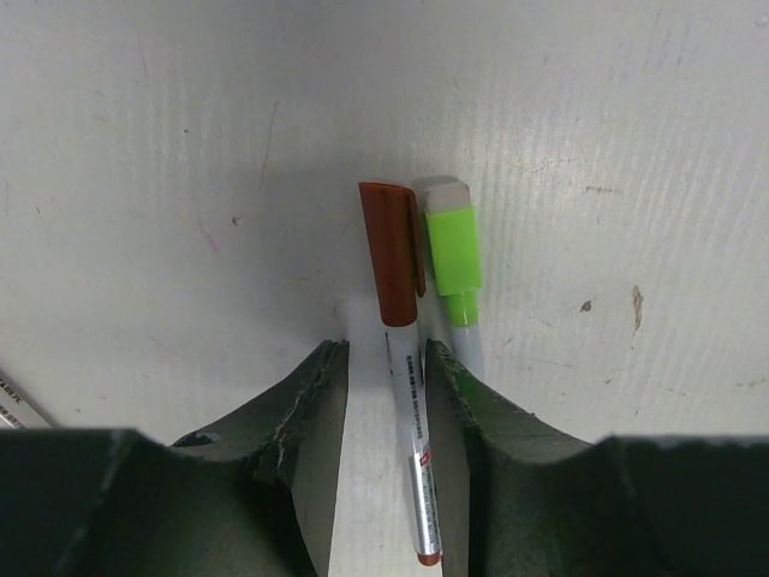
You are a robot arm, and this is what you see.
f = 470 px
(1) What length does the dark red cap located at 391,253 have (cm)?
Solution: 4.2 cm
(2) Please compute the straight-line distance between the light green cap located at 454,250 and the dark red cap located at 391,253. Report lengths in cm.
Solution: 1.8 cm
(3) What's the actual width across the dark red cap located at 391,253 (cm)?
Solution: 1.4 cm
